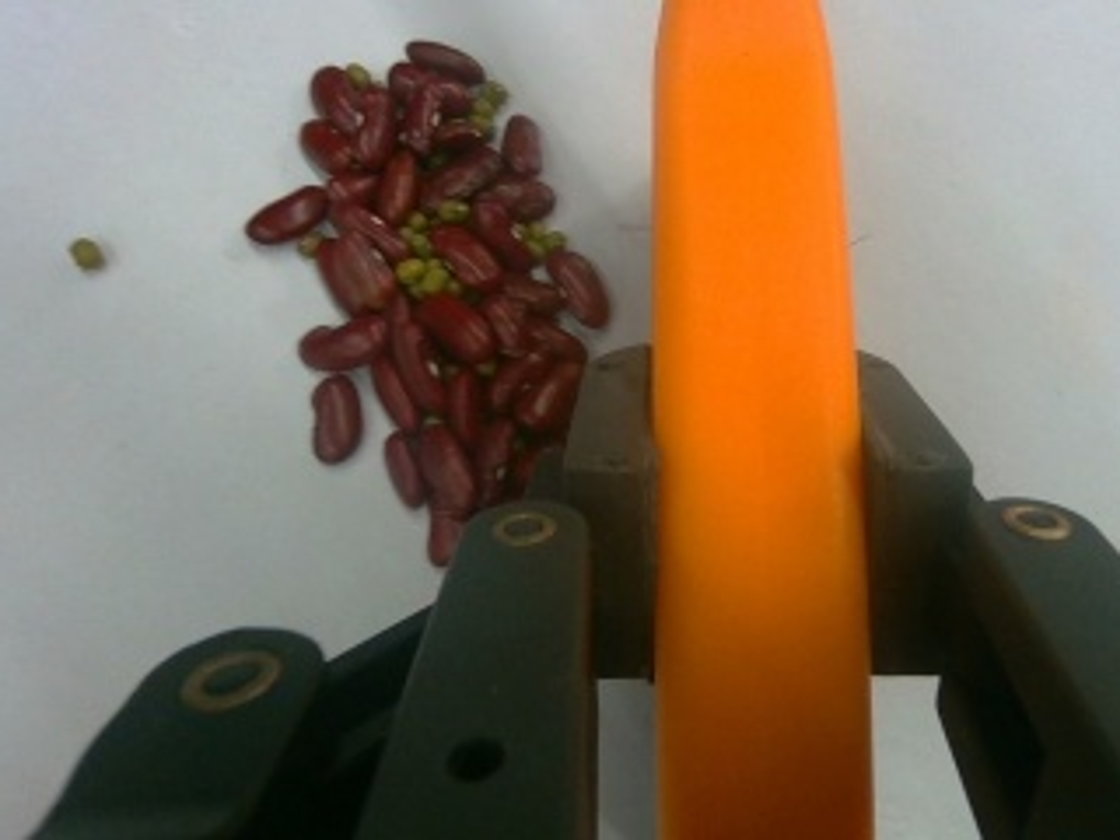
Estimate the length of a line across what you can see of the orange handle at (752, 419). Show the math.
Physical size ≈ 2.1 cm
Opposite edges: (656, 422), (856, 417)
Apparent size = sqrt((856 - 656)^2 + (422 - 417)^2) = 200 px
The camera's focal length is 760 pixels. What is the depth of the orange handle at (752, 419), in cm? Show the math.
Distance from the camera = focal length * physical size / apparent size = 760 * 2.1 / 200 = 8.0 cm
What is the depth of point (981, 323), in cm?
16.7
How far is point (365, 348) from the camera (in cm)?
13.4
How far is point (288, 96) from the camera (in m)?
0.145
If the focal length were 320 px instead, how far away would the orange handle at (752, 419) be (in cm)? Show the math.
Distance from the camera = focal length * physical size / apparent size = 320 * 2.1 / 200 = 3.4 cm
